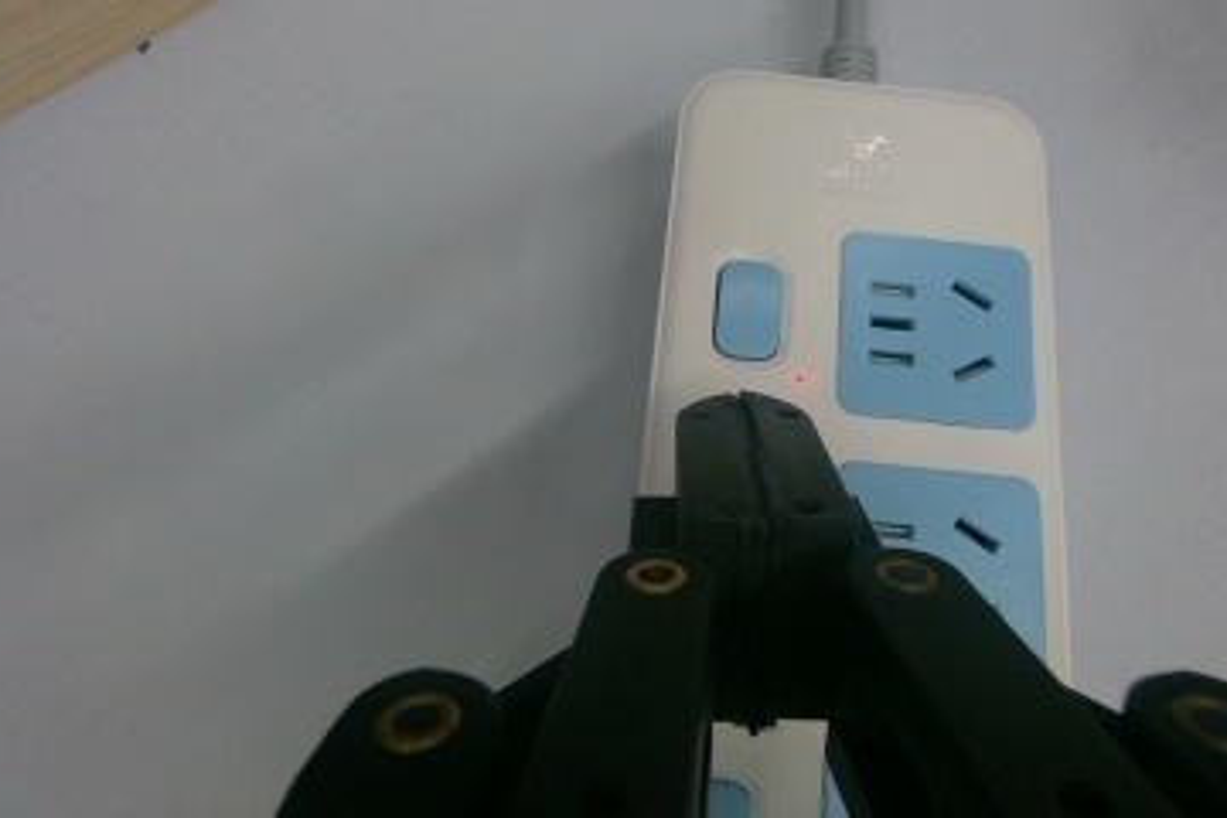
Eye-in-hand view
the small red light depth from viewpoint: 124 millimeters.
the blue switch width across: 11 millimeters.
